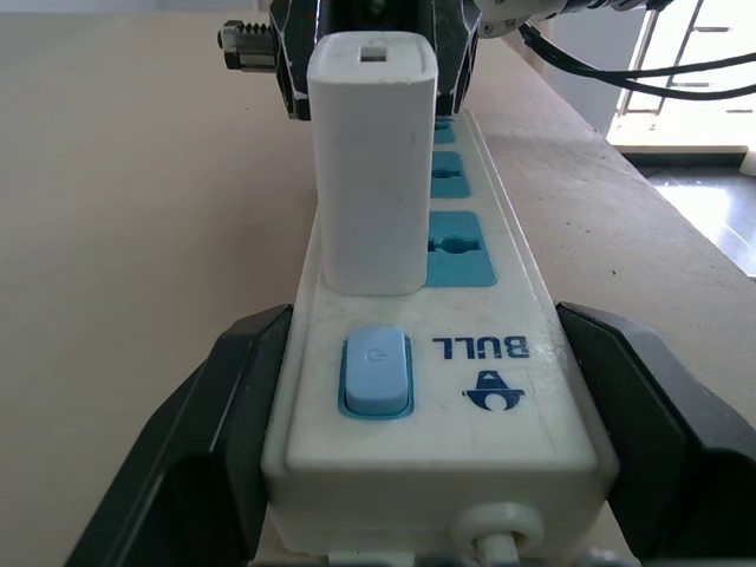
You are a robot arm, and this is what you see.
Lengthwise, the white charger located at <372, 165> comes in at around 5.5 cm.
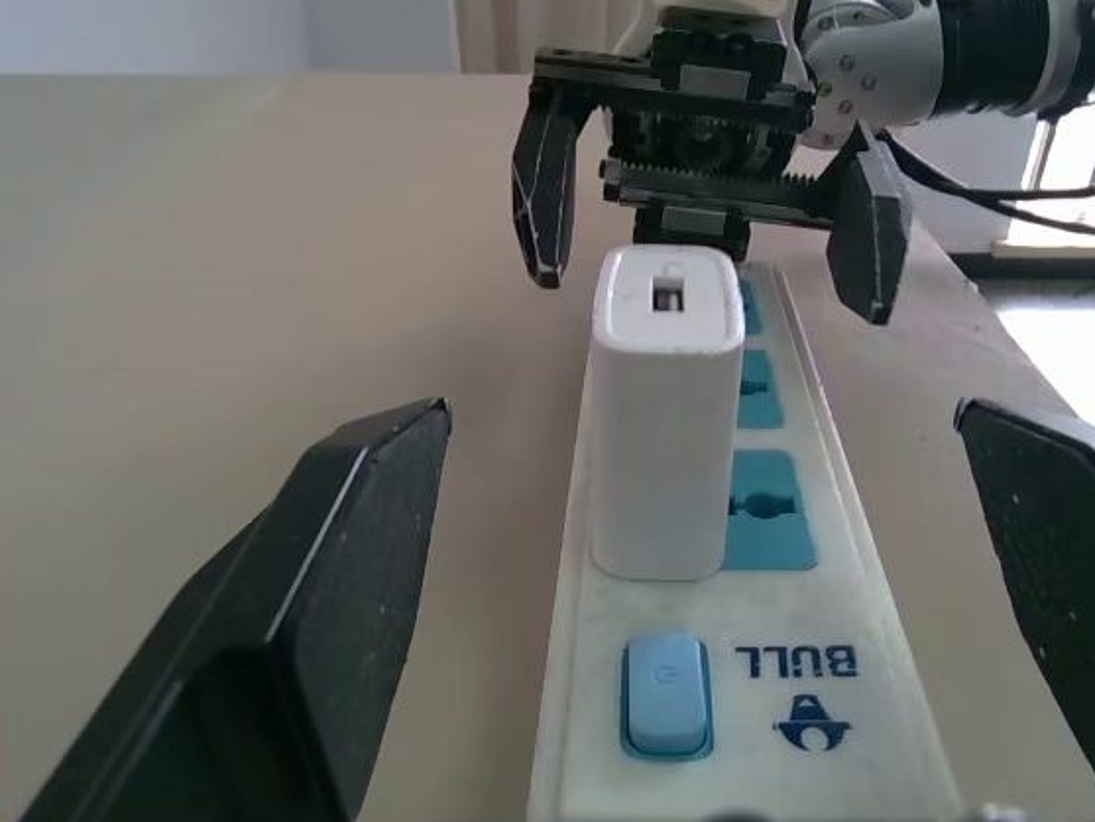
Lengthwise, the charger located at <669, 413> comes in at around 5.8 cm.
